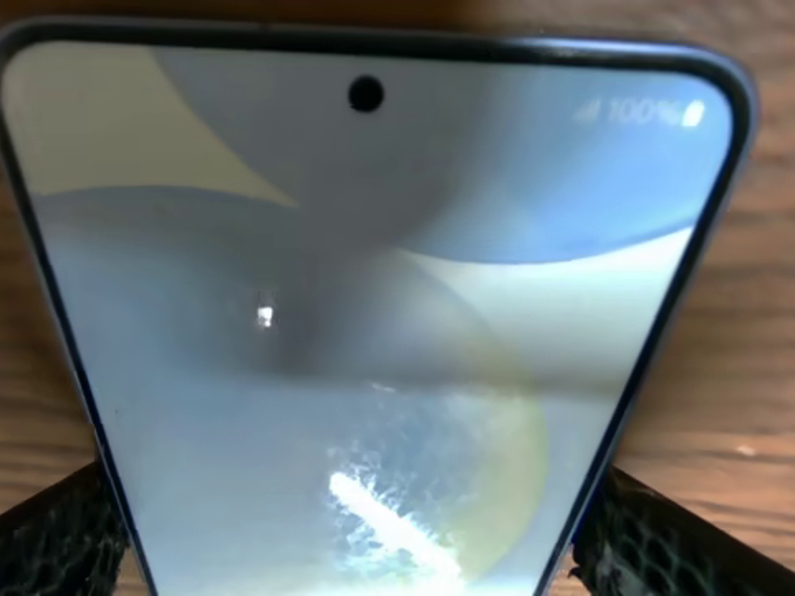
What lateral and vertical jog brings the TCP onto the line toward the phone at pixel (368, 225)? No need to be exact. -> Right: 0cm, up: 5cm.
